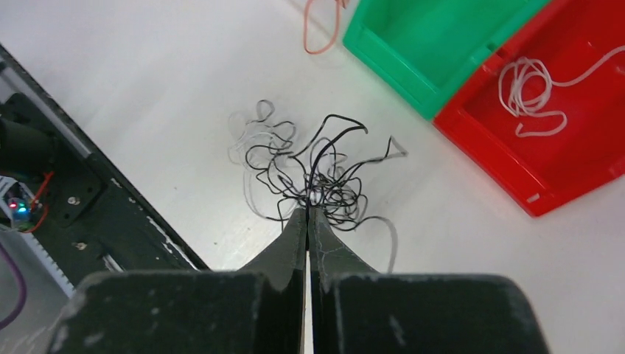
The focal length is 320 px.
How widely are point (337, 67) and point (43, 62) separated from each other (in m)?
0.403

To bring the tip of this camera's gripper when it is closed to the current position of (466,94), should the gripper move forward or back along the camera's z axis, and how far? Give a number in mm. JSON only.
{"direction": "forward", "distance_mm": 110}

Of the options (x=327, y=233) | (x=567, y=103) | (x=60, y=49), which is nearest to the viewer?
(x=327, y=233)

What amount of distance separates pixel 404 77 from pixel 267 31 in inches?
7.03

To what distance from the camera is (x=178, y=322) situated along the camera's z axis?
3.1cm

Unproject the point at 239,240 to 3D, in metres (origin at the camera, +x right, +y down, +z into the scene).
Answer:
(-0.075, 0.065, 0.334)

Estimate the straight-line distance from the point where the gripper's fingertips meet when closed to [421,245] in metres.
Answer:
0.190

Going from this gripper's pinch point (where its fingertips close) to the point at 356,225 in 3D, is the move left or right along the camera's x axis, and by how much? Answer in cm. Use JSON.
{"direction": "right", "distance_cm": 4.6}

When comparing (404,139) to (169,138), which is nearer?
(404,139)

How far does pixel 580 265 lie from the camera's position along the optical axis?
27.4 cm

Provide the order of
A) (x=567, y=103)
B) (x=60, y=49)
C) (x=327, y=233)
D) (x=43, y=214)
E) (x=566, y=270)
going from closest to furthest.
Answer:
(x=327, y=233) → (x=566, y=270) → (x=567, y=103) → (x=43, y=214) → (x=60, y=49)

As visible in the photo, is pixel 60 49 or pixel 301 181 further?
pixel 60 49

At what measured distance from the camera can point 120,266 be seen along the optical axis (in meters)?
0.348

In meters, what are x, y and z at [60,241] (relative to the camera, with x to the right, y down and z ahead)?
(-0.289, 0.073, 0.364)

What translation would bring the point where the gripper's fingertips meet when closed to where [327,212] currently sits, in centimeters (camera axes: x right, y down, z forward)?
(1.8, 1.8, 16.7)

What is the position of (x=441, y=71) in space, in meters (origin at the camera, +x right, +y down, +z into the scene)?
(0.134, -0.109, 0.325)

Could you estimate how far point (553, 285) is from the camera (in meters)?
0.275

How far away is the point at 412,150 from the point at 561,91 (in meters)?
0.148

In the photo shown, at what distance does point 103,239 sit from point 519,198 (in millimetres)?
424

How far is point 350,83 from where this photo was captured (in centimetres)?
34.3

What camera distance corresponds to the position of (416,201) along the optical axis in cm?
30.8

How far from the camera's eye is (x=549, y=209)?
251mm

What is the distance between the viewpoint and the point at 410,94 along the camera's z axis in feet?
0.972

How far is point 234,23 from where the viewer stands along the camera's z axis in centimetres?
38.4

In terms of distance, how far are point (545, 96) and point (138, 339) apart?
368 mm

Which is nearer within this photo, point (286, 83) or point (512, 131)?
point (512, 131)

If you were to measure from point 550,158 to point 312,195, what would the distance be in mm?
224
